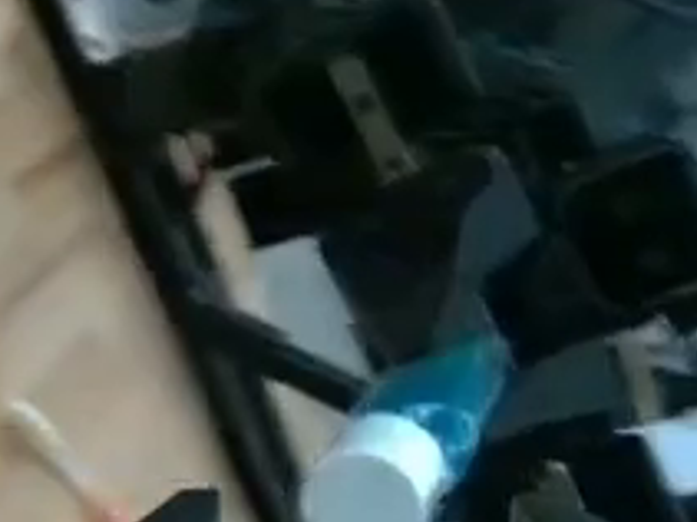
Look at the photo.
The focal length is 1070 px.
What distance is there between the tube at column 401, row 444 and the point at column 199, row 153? about 526 mm
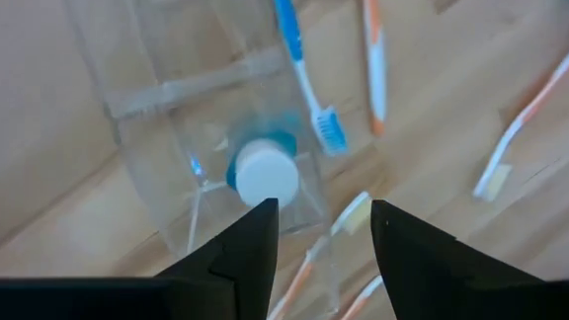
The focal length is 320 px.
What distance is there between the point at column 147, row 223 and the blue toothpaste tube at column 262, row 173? about 97 mm
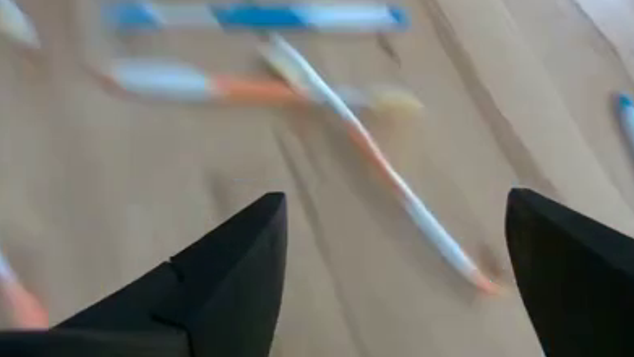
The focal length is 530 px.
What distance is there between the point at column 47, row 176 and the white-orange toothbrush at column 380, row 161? about 176 mm
